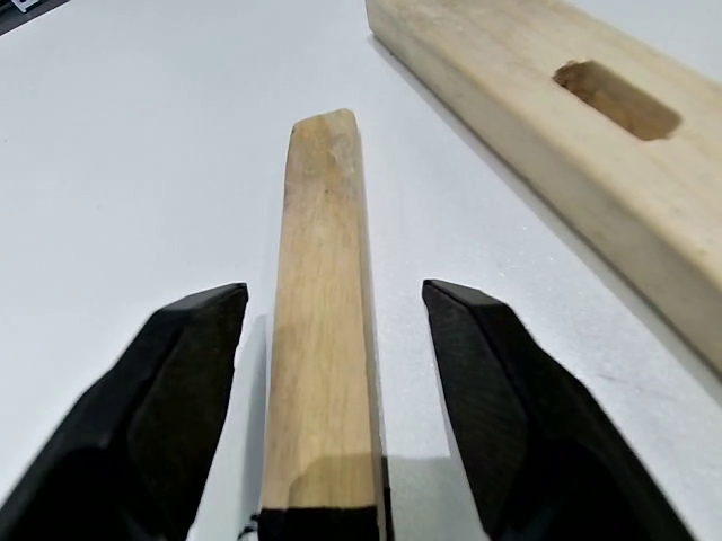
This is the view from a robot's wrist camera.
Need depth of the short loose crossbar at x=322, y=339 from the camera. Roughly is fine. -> Roughly 9 centimeters from the viewpoint.
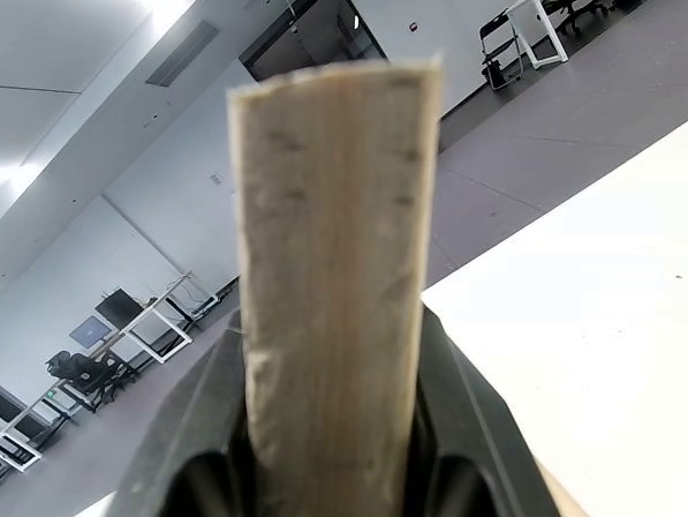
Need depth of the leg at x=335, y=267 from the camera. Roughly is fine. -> Roughly 5 centimeters from the viewpoint.
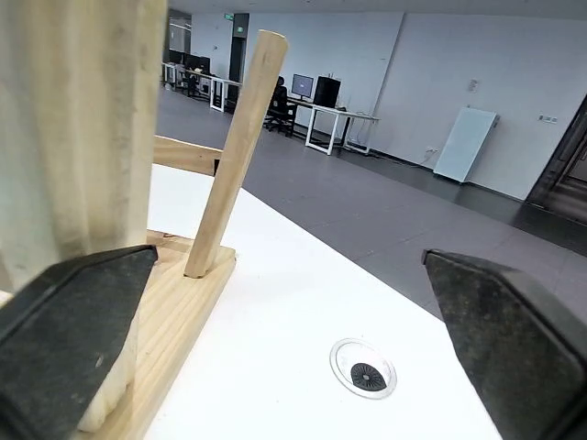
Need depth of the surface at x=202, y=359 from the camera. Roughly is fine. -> Roughly 21 centimeters from the viewpoint.
